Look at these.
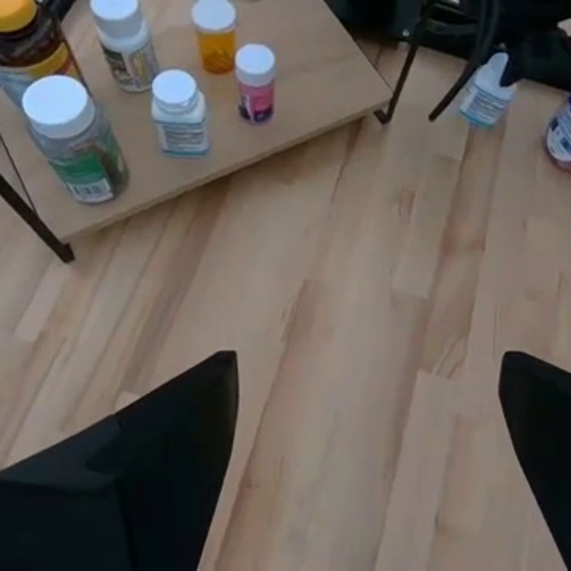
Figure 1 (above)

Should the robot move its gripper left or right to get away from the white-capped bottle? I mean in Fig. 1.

right

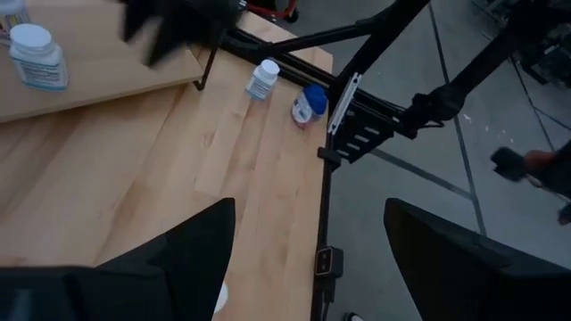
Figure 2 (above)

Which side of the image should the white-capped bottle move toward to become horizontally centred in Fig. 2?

right

